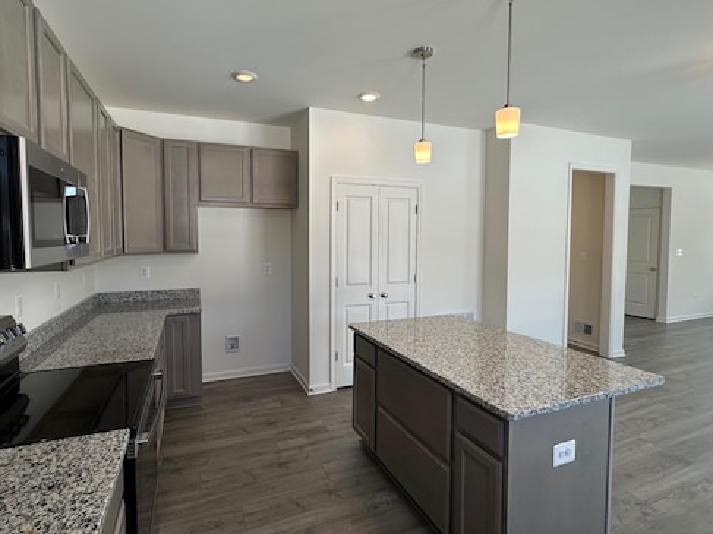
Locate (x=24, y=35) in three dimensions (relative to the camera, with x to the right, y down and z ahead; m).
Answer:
(-1.21, -0.84, 1.32)

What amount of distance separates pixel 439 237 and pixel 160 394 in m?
3.05

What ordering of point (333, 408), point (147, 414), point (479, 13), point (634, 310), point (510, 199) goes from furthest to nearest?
point (634, 310) → point (510, 199) → point (333, 408) → point (479, 13) → point (147, 414)

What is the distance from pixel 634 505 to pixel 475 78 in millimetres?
2913

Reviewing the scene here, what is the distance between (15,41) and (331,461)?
270cm

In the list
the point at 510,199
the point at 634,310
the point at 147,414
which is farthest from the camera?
the point at 634,310

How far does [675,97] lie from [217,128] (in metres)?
4.12

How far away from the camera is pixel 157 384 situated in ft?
6.79

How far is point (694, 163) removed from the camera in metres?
6.31

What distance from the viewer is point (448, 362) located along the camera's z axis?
1893 mm

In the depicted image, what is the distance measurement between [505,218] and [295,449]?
303 centimetres

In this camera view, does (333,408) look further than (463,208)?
No

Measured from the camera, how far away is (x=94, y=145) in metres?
2.30

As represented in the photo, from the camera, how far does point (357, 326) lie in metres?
2.60

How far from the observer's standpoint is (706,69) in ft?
9.06

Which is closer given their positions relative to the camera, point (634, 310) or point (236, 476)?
point (236, 476)

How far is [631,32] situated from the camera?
2.24 metres

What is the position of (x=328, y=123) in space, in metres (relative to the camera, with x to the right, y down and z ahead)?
(-0.27, -1.36, 3.59)

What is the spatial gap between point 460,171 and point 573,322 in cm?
306

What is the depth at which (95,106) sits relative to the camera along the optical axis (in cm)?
235

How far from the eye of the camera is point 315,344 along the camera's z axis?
3720 mm

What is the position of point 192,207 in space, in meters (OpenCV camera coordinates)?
(-1.53, -0.56, 3.48)

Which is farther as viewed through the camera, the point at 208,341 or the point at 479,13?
the point at 208,341
